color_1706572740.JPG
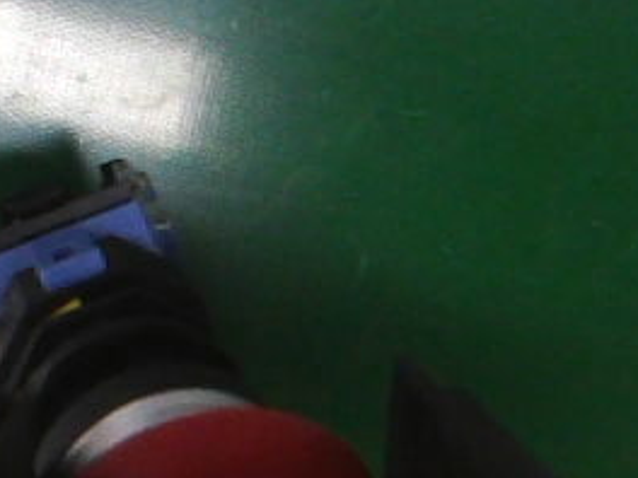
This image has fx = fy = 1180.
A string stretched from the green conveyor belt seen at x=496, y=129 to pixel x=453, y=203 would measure 0.6 inches.
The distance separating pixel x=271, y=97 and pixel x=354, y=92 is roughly 0.6 inches.
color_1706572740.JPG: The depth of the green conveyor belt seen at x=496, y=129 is 8.7 inches.
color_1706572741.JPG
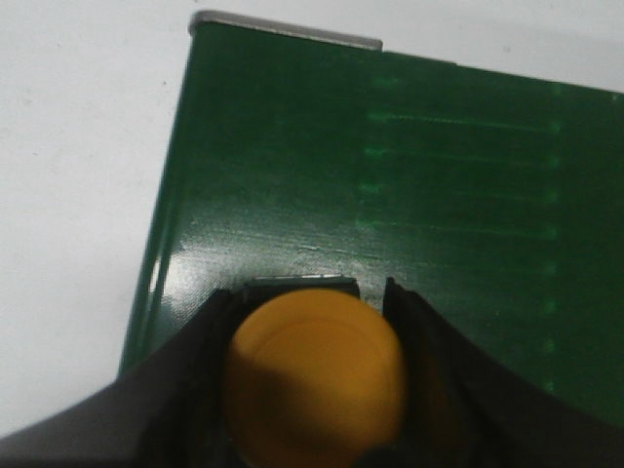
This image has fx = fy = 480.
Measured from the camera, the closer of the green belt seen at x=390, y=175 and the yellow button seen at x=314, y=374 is the yellow button.
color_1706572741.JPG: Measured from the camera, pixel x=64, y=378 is 9.1 inches away.
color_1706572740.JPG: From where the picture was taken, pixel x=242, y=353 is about 8.4 inches away.
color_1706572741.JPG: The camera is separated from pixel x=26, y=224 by 9.5 inches.
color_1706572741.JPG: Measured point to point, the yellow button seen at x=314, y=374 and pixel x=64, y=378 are 7.3 inches apart.
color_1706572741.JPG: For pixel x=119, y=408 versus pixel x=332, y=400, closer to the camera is pixel x=119, y=408.
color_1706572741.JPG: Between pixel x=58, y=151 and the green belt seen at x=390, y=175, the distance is 6.8 inches.
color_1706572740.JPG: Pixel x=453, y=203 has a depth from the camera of 8.7 inches.
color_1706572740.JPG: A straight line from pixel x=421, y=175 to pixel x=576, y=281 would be 1.5 inches long.
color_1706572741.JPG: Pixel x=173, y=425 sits 2.8 inches from the camera.
